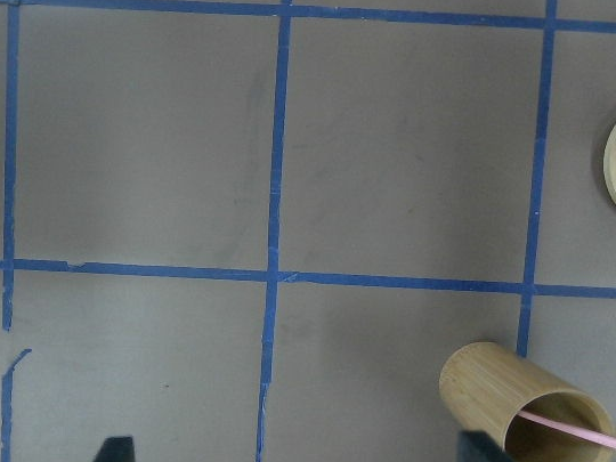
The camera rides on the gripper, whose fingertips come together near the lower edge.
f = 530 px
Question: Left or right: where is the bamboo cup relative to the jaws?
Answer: Right.

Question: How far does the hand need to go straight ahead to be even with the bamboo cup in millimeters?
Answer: 253 mm.

